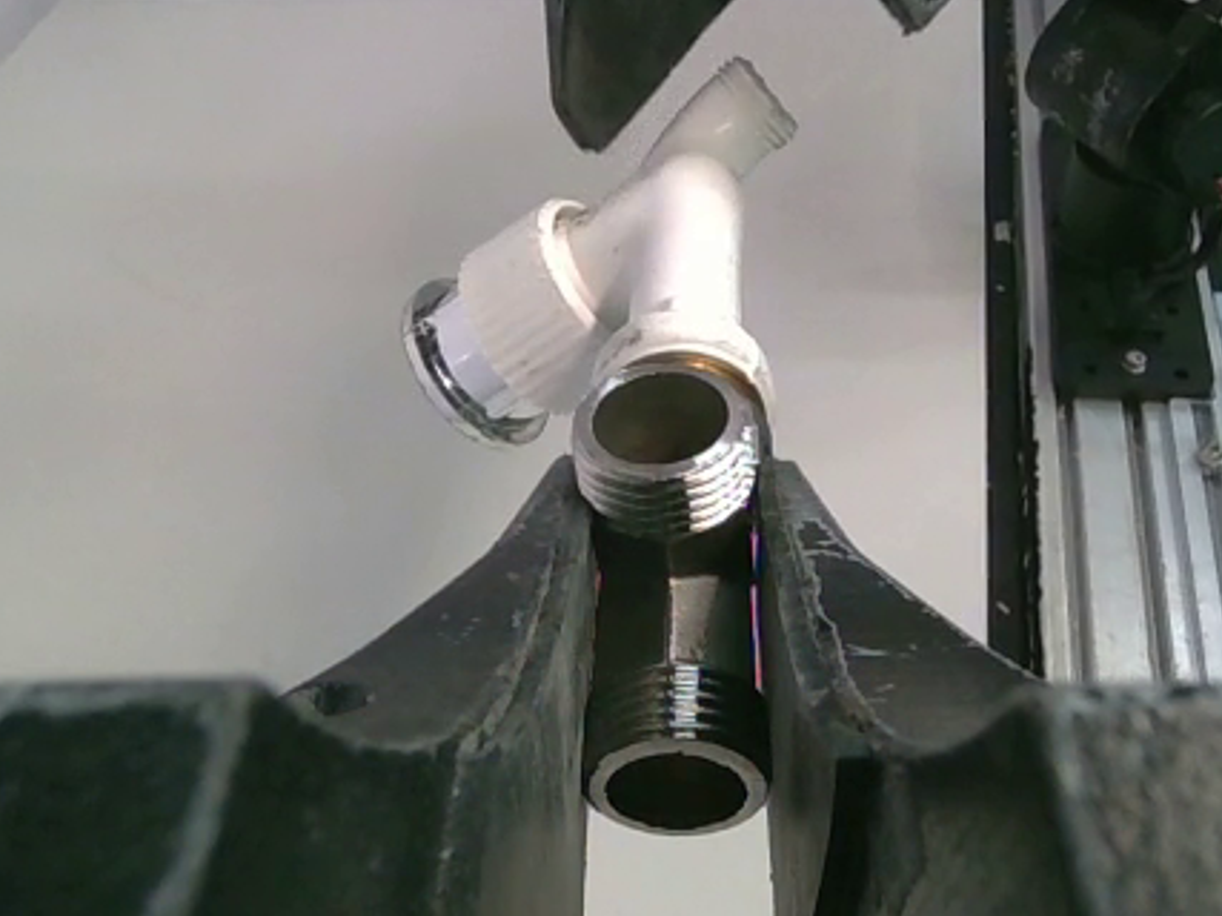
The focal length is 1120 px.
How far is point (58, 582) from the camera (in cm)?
50.9
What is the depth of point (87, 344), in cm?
60.9
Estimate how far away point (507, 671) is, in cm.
8.1
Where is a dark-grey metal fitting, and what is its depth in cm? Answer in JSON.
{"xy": [676, 719], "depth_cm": 11.5}
